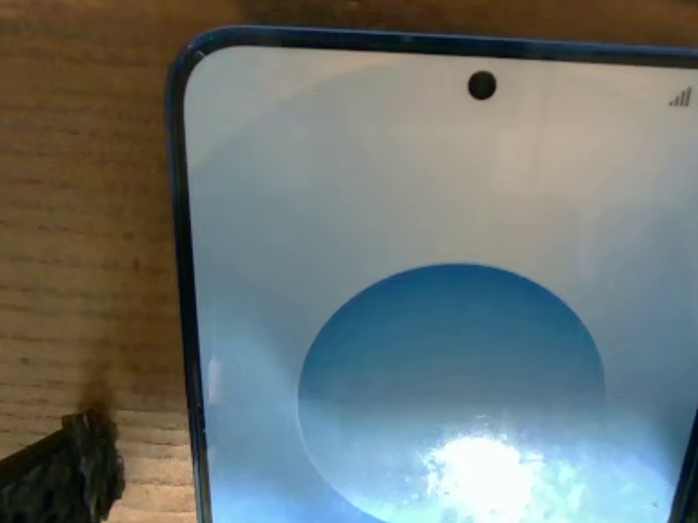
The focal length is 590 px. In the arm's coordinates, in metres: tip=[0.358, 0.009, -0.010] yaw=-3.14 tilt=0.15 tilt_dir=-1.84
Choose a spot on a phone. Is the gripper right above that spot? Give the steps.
Phone: pixel (478, 293)
Going straight down, the gripper lands at: (386, 465)
Gap right in the image: about 0.012 m
Gap up in the image: about 0.032 m
Image right, in the arm's axes = (cos(yaw), sin(yaw)) = (cos(-3.14), sin(-3.14)) = (-1.000, -0.002)
Image up, in the arm's axes = (-sin(yaw), cos(yaw)) = (0.002, -1.000)
Move = gap right * image right + gap up * image up = 0.012 * (-1.000, -0.002) + 0.032 * (0.002, -1.000) = (-0.012, -0.032) m
Goal = tip + move = (0.358, 0.009) + (-0.012, -0.032) = (0.346, -0.023) m
Length of the move = sqrt((-0.012)^2 + (-0.032)^2) = 0.034 m
Lined up (within 0.02 m)? 0.034 >= 0.02, so no
